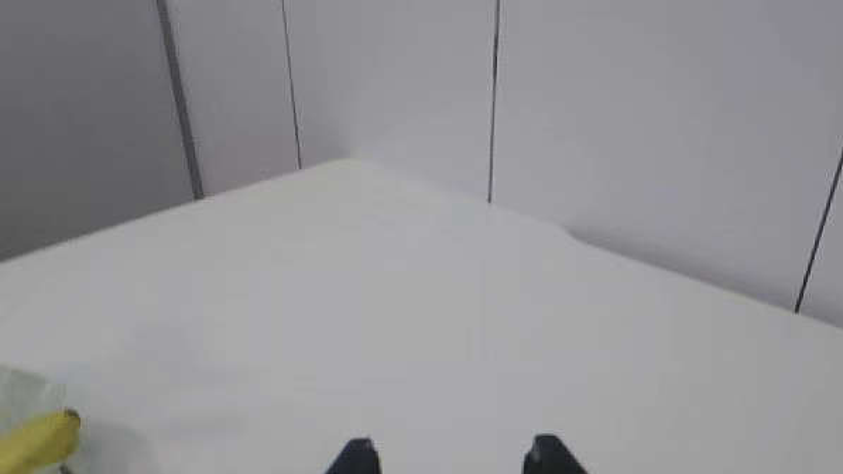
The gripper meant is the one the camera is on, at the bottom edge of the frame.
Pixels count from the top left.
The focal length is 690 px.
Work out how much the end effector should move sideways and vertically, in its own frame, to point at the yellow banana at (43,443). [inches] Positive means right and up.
-9.7, -7.1
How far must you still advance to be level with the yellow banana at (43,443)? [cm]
26.8
